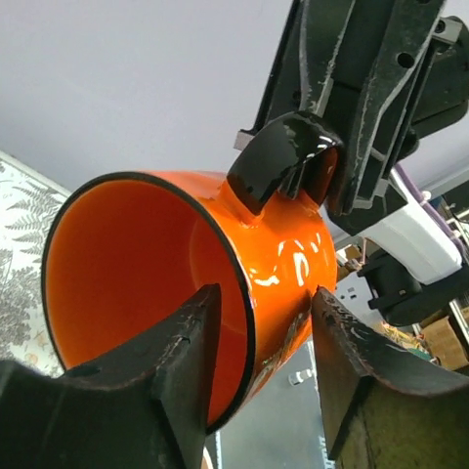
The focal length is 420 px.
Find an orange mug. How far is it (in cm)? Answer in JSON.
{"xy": [159, 234], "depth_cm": 17.2}
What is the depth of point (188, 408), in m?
0.090
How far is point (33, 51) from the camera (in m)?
0.558
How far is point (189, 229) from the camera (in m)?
0.182
